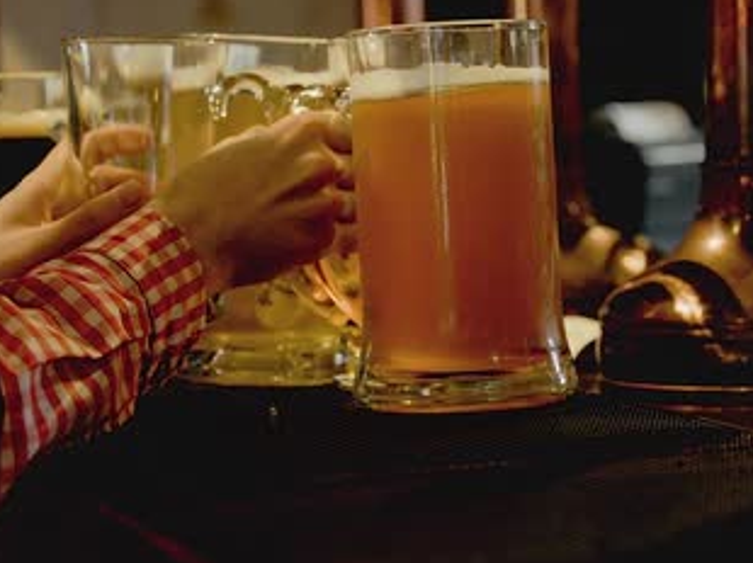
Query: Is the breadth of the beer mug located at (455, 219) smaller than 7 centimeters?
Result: nope
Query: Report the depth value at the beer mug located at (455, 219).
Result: approx. 105 centimeters
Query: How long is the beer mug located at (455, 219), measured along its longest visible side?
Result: approx. 18 centimeters
